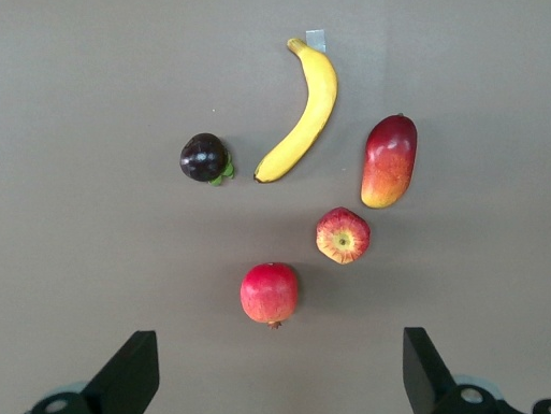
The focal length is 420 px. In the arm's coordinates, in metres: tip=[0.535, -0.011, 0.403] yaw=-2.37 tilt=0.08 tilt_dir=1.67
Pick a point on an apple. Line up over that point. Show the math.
Apple: pixel (343, 232)
Where the gripper would land: (317, 181)
Error right in the picture: about 0.033 m
Error up in the picture: about -0.055 m
Picture right, in the arm's axes = (cos(yaw), sin(yaw)) = (cos(-2.37), sin(-2.37)) = (-0.717, -0.697)
Picture up, in the arm's axes = (-sin(yaw), cos(yaw)) = (0.697, -0.717)
Move = error right * picture right + error up * picture up = 0.033 * (-0.717, -0.697) + (-0.055) * (0.697, -0.717) = (-0.062, 0.016) m
New position = tip + move = (0.535, -0.011) + (-0.062, 0.016) = (0.473, 0.005) m
Distance to move = sqrt((-0.062)^2 + 0.016^2) = 0.064 m
Lined up before the move (within 0.02 m)? 0.064 >= 0.02, so no
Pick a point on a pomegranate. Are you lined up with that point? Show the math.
Pomegranate: pixel (269, 294)
Where the gripper would land: (317, 181)
Error right in the picture: about -0.060 m
Error up in the picture: about -0.130 m
Picture right, in the arm's axes = (cos(yaw), sin(yaw)) = (cos(-2.37), sin(-2.37)) = (-0.717, -0.697)
Picture up, in the arm's axes = (-sin(yaw), cos(yaw)) = (0.697, -0.717)
Move = error right * picture right + error up * picture up = -0.060 * (-0.717, -0.697) + (-0.130) * (0.697, -0.717) = (-0.048, 0.135) m
New position = tip + move = (0.535, -0.011) + (-0.048, 0.135) = (0.487, 0.124) m
Distance to move = sqrt((-0.048)^2 + 0.135^2) = 0.143 m
Lined up (within 0.02 m)? 0.143 >= 0.02, so no
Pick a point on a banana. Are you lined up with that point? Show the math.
Banana: pixel (283, 157)
Where the gripper would land: (317, 181)
Error right in the picture: about -0.042 m
Error up in the picture: about 0.038 m
Picture right, in the arm's axes = (cos(yaw), sin(yaw)) = (cos(-2.37), sin(-2.37)) = (-0.717, -0.697)
Picture up, in the arm's axes = (-sin(yaw), cos(yaw)) = (0.697, -0.717)
Move = error right * picture right + error up * picture up = -0.042 * (-0.717, -0.697) + 0.038 * (0.697, -0.717) = (0.057, 0.002) m
New position = tip + move = (0.535, -0.011) + (0.057, 0.002) = (0.592, -0.009) m
Distance to move = sqrt(0.057^2 + 0.002^2) = 0.057 m
Lined up (within 0.02 m)? 0.057 >= 0.02, so no
